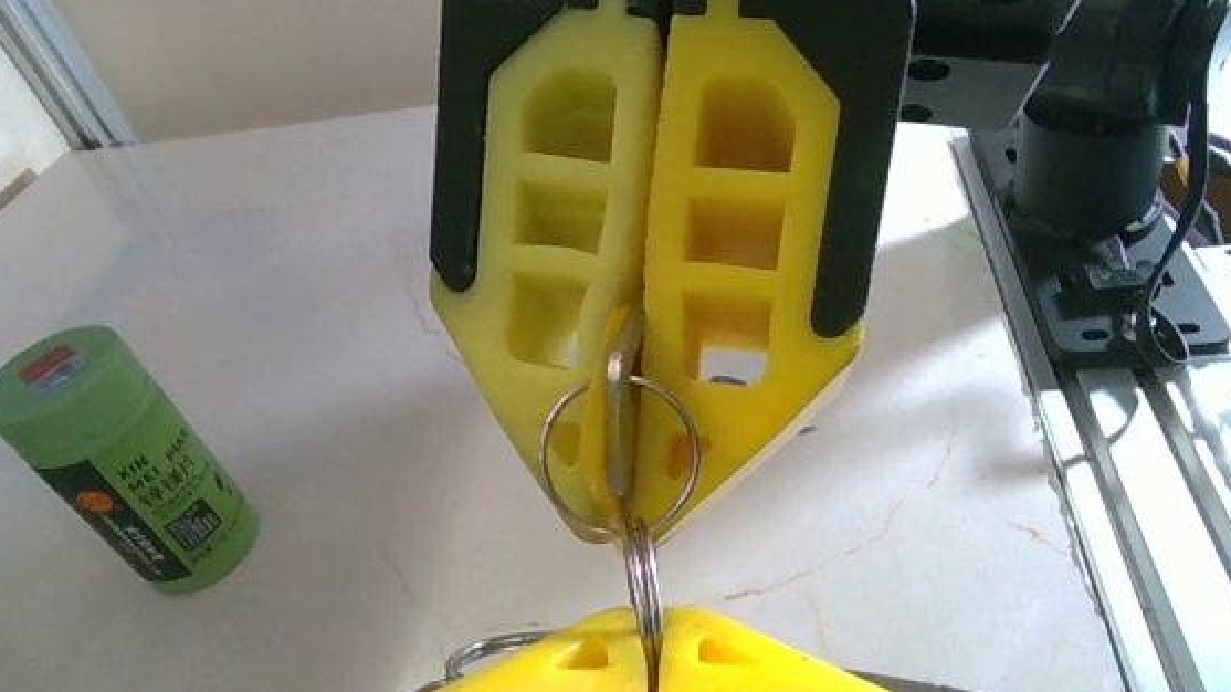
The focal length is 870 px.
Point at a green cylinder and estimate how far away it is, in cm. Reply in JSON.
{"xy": [74, 403], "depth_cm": 29.5}
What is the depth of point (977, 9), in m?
0.123
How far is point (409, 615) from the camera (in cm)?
32.9
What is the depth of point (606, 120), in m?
0.103
